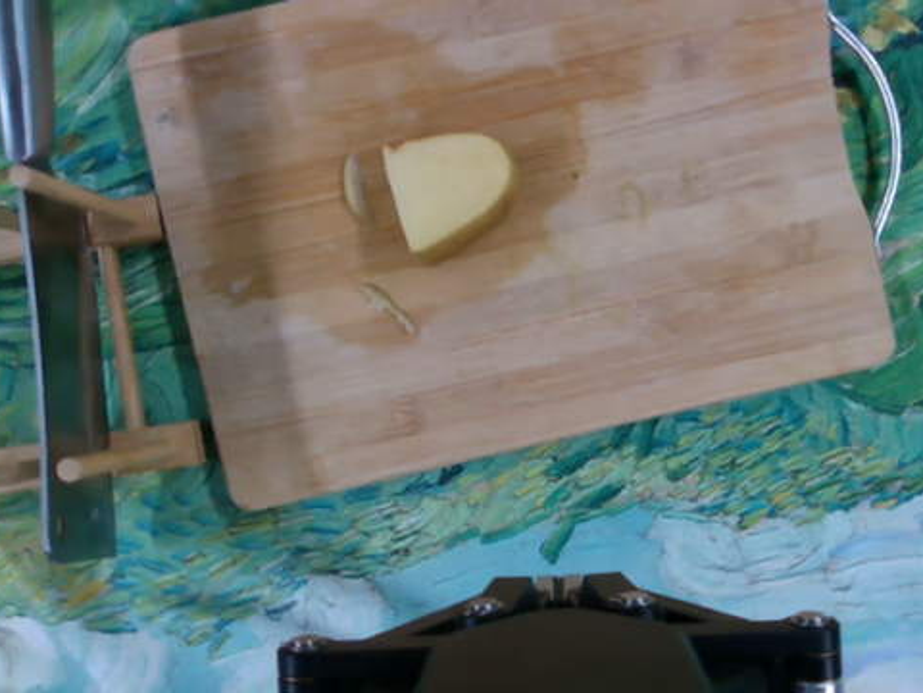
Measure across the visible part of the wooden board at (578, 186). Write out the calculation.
Physical size ≈ 32.6 cm
Edges: (180, 276), (839, 128)
Size in the image = √((839 − 180)² + (276 − 128)²) = 675 px
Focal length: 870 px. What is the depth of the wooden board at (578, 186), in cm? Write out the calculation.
Distance from the camera = focal length × physical size ÷ size in the image = 870 × 32.6 ÷ 675 = 42.0 cm
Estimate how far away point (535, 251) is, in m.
0.422
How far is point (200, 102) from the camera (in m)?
0.419
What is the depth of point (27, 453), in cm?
42.2
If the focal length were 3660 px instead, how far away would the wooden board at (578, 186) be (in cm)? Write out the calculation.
Distance from the camera = focal length × physical size ÷ size in the image = 3660 × 32.6 ÷ 675 = 176.8 cm
